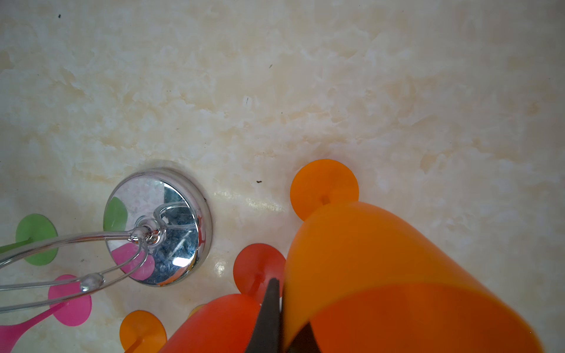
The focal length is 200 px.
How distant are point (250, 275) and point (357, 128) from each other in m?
0.217

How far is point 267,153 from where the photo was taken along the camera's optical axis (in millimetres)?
248

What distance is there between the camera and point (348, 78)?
0.755ft

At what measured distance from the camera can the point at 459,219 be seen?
0.734ft

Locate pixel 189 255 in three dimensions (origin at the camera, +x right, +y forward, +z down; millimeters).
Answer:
(-116, 251, 93)

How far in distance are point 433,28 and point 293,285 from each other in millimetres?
287

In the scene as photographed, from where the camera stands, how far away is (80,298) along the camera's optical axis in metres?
0.296

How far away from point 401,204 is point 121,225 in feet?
1.159

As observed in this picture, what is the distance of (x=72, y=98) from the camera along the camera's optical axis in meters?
0.278

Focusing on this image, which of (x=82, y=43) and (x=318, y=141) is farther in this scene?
(x=82, y=43)

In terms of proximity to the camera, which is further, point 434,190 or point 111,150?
point 111,150

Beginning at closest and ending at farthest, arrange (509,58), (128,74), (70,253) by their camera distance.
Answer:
(509,58) < (128,74) < (70,253)

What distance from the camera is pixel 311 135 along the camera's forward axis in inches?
9.42

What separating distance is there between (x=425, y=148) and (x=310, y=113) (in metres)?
0.135

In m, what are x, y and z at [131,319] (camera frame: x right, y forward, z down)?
(-0.217, 0.287, 0.193)

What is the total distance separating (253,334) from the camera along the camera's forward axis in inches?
2.51

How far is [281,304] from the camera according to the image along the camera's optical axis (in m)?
0.090
